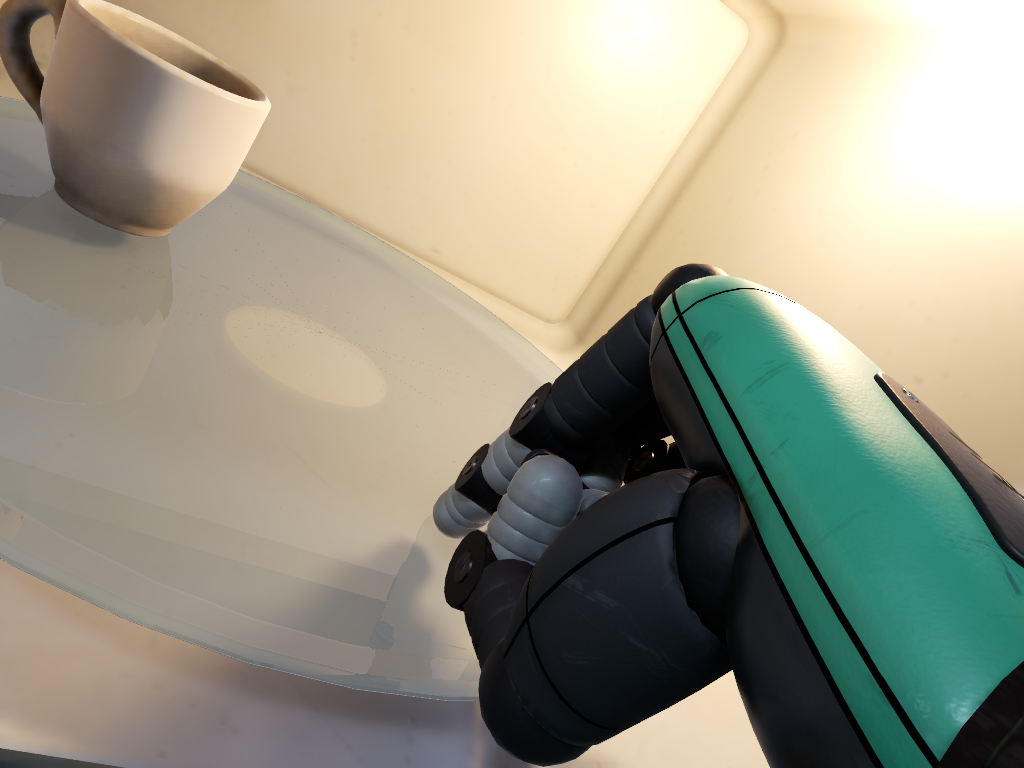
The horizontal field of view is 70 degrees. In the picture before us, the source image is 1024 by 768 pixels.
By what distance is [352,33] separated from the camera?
359mm

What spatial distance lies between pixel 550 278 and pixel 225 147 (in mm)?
242

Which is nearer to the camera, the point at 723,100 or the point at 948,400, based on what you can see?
the point at 948,400

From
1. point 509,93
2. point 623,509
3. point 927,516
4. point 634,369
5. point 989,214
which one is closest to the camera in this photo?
point 927,516

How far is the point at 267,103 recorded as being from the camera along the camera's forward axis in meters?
0.240

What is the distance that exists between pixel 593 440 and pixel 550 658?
0.063 m

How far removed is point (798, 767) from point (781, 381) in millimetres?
48

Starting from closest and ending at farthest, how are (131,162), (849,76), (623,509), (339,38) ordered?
1. (623,509)
2. (131,162)
3. (849,76)
4. (339,38)

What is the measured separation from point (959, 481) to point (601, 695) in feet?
0.180

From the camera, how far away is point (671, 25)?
38.9 centimetres

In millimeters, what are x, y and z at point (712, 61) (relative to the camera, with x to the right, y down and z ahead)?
(110, -177, 403)

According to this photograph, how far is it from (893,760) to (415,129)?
1.217 ft

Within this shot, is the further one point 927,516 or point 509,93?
point 509,93

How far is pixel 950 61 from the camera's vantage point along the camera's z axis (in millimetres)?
285

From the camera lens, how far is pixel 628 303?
0.421 meters

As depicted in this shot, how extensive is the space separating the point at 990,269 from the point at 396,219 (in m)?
0.281

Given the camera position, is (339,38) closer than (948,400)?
No

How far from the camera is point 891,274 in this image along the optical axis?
0.271m

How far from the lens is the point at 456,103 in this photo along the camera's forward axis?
38.5cm

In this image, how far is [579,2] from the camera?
14.74 inches

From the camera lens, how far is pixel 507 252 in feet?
1.410

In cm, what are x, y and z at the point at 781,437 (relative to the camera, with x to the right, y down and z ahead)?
(3.5, 0.7, 9.4)

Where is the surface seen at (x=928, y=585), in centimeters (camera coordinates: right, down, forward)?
(4.2, 2.0, 7.3)
